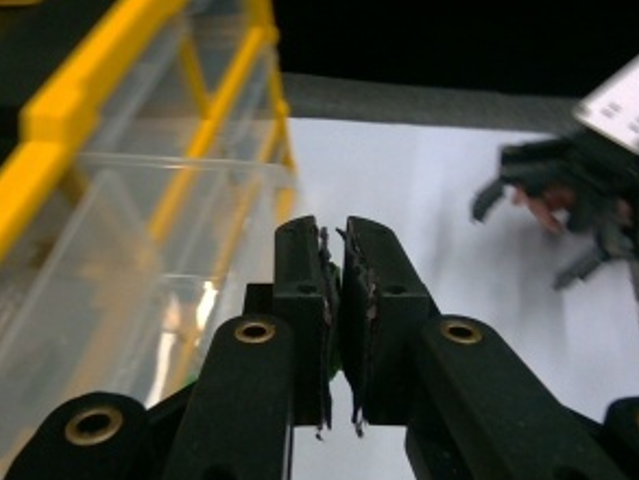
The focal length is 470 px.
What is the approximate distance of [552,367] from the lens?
1.387ft

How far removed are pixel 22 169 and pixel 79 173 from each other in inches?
1.07

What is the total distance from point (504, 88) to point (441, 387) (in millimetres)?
1578

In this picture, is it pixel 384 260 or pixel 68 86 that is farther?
pixel 68 86

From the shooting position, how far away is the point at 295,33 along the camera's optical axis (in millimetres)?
1443

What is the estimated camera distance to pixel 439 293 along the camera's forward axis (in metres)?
0.473

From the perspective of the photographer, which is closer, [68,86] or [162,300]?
[68,86]

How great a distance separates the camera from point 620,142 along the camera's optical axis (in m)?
0.360

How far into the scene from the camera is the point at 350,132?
2.049 ft

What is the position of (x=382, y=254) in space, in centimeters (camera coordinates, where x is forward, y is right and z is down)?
(9.0, 1.2, 0.3)

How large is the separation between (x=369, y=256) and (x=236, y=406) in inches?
1.65

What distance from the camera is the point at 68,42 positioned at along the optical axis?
201mm

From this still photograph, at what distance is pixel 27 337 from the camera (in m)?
0.148

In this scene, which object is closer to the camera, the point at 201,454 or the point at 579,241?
the point at 201,454

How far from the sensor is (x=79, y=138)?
0.590ft

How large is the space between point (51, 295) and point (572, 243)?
492 mm

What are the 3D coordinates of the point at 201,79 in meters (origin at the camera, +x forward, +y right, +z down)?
(0.299, -0.076, -0.103)

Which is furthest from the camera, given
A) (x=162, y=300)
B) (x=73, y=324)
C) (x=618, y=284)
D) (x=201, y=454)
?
(x=618, y=284)

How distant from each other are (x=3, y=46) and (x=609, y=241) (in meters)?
0.409

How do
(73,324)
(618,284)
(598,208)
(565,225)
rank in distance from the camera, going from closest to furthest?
1. (73,324)
2. (598,208)
3. (618,284)
4. (565,225)

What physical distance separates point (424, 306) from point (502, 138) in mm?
580

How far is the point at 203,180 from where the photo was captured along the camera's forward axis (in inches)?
7.36

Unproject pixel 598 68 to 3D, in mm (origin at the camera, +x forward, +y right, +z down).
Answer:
(1367, 772, -476)
